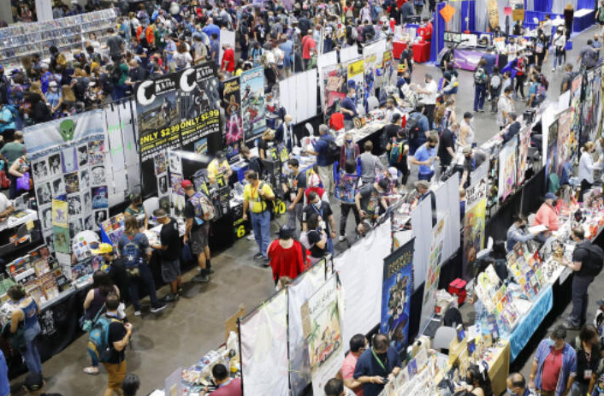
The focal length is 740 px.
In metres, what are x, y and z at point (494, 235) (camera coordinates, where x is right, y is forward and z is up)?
(2.74, 10.28, -0.54)

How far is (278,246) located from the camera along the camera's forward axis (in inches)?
352

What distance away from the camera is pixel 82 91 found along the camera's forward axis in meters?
14.9

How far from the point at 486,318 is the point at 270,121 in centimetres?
723

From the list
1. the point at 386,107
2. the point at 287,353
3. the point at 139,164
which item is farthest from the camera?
the point at 386,107

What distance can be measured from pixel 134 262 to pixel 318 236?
228cm

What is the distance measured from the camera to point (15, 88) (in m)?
15.4

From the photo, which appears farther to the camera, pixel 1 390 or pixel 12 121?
pixel 12 121

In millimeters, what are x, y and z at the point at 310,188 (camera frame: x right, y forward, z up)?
(132, 10248, 133)

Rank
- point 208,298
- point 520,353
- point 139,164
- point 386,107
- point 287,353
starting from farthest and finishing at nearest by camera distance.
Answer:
point 386,107
point 139,164
point 208,298
point 520,353
point 287,353

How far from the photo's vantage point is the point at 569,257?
9091 mm

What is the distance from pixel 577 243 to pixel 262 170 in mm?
4870

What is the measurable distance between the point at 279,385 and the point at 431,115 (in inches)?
333

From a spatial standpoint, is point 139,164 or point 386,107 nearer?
point 139,164

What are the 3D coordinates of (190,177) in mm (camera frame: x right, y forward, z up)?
(-1648, 11181, 312)

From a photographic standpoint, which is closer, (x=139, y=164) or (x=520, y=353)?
(x=520, y=353)

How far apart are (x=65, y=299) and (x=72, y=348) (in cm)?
62

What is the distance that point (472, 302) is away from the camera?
9300 mm

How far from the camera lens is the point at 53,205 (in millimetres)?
9836

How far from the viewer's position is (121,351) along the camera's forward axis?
7784 mm

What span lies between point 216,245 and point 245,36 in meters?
11.6

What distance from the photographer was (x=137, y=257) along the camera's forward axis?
9.35m

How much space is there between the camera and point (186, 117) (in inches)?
469
